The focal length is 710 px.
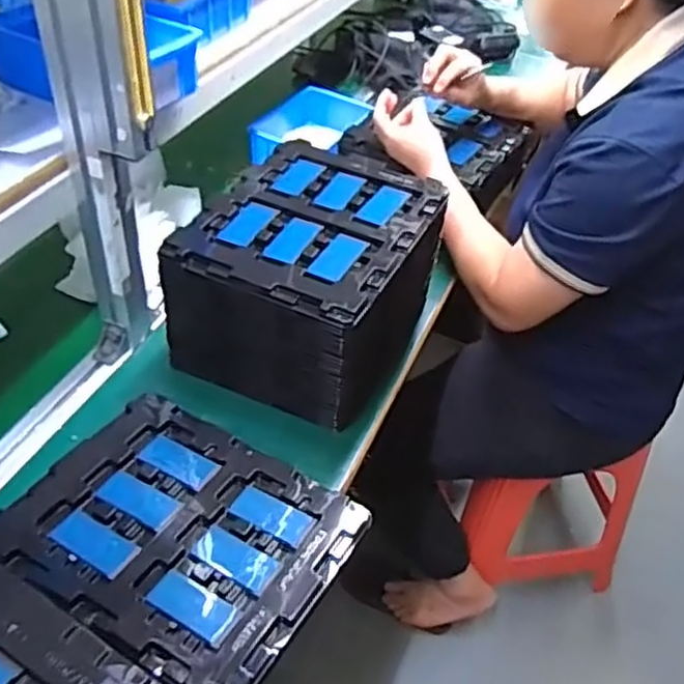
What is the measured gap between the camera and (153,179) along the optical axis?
1.060m

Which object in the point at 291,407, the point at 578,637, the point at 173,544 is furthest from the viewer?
the point at 578,637

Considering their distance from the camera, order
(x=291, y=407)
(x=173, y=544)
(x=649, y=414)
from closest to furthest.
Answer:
(x=173, y=544) → (x=291, y=407) → (x=649, y=414)

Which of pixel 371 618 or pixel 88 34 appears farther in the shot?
pixel 371 618

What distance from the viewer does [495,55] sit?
166.1 cm

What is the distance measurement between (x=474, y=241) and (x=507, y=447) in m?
0.344

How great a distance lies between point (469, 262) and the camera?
953 mm

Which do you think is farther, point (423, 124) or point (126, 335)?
point (423, 124)

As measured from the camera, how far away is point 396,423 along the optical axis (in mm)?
1360

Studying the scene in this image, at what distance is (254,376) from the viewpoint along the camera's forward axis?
30.96 inches

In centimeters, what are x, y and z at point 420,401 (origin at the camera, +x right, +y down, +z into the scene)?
(15.0, 11.5, 135.1)

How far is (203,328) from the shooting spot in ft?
2.514

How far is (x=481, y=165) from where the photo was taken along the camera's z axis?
1.088 m

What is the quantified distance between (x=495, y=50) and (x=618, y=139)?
3.189 ft

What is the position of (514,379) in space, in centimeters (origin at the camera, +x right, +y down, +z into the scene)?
(26.3, 5.8, 107.3)

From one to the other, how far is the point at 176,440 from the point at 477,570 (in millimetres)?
804

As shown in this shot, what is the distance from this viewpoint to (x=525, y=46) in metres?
1.642

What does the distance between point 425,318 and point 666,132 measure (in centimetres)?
35.8

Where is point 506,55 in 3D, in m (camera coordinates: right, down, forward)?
(0.377, -0.651, 1.662)

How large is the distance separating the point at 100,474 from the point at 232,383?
18.4 centimetres

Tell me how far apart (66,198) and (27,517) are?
31.2 cm

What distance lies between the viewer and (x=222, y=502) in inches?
26.16

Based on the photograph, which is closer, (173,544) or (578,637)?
(173,544)
